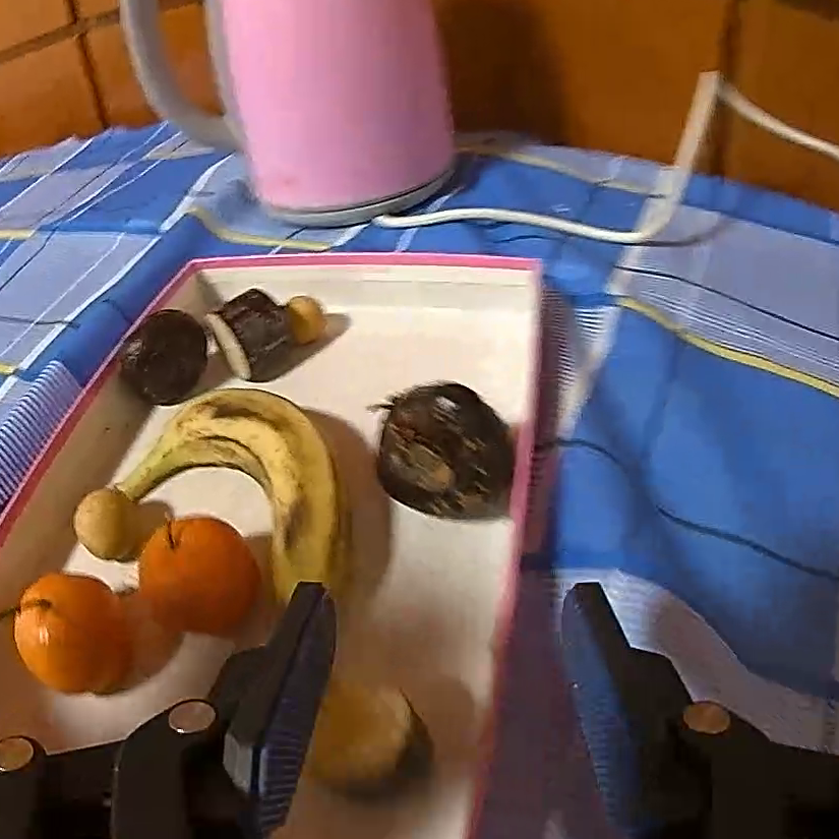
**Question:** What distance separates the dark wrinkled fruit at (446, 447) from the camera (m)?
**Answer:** around 0.196m

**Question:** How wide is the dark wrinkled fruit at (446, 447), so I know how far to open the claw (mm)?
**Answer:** around 45mm

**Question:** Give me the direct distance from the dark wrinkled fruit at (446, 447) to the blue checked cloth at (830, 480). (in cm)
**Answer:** around 16.6cm

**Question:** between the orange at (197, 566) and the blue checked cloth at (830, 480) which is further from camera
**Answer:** the blue checked cloth

